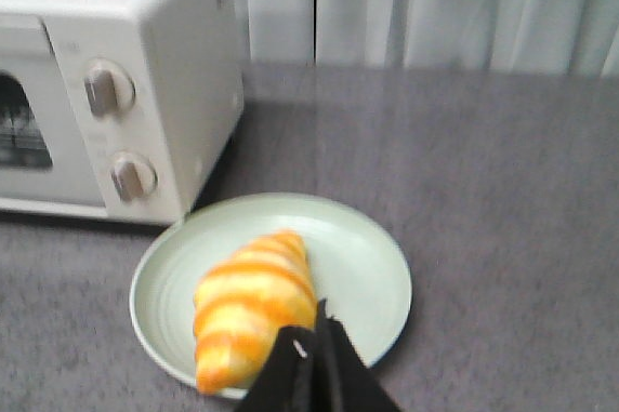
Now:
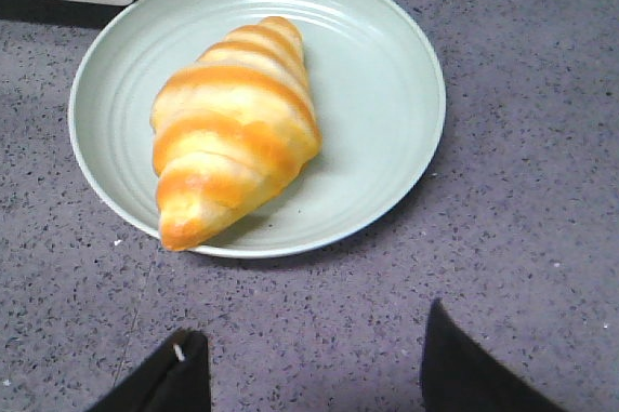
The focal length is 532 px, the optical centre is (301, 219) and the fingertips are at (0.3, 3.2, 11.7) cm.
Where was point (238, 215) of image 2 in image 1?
[255, 365]
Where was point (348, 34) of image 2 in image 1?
[338, 242]
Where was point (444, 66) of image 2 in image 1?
[410, 264]
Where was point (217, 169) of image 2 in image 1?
[243, 330]
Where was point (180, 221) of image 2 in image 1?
[213, 368]
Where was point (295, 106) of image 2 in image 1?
[300, 288]
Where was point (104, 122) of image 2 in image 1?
[154, 302]
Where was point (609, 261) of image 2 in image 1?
[552, 408]
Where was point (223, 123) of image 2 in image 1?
[248, 299]
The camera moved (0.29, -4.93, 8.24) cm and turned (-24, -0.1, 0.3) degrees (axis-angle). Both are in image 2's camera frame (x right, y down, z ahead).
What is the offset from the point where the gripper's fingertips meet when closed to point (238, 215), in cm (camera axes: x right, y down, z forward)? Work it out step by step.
In image 1: (255, 365)
Lens distortion: small
With the camera's turn undone = (255, 365) rotated by (24, 0.1, -0.3) degrees = (257, 138)
Shift in y = 138 − 215 = -77 px
Pixels from centre = 138 − 219 = -81 px
Depth = (focal length × move down − pixels from centre × move ahead) ÷ shift = (532 × (-4.93) − (-81) × 8.24) ÷ (-77) = (-2622.76 − (-667.44)) ÷ (-77) = -1955.32 ÷ (-77) = 25.4 cm
Right of the camera = (x − centre x) × depth ÷ focal length = (238 − 301) × 25.4 ÷ 532 = -3.0 cm
Down from the camera = (y − centre y) × depth ÷ focal length = (215 − 219) × 25.4 ÷ 532 = -0.2 cm
From the fingertips = (right, down, depth) − fingertips = (-3.0, -0.2, 25.4) − (0.3, 3.2, 11.7) = (-3.3, -3.4, 13.7) cm
Between the fingers? no
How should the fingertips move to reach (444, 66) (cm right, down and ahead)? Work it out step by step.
In image 1: (410, 264)
Lens distortion: small
With the camera's turn undone = (410, 264) rotated by (24, 0.1, -0.3) degrees = (417, 33)
Shift in y = 33 − 66 = -33 px
Pixels from centre = 33 − 219 = -186 px
Depth = (focal length × move down − pixels from centre × move ahead) ÷ shift = (532 × (-4.93) − (-186) × 8.24) ÷ (-33) = (-2622.76 − (-1532.64)) ÷ (-33) = -1090.12 ÷ (-33) = 33.0 cm
Right of the camera = (x − centre x) × depth ÷ focal length = (444 − 301) × 33.0 ÷ 532 = 8.9 cm
Down from the camera = (y − centre y) × depth ÷ focal length = (66 − 219) × 33.0 ÷ 532 = -9.5 cm
From the fingertips = (right, down, depth) − fingertips = (8.9, -9.5, 33.0) − (0.3, 3.2, 11.7) = (8.6, -12.7, 21.3) cm
Between the fingers? no
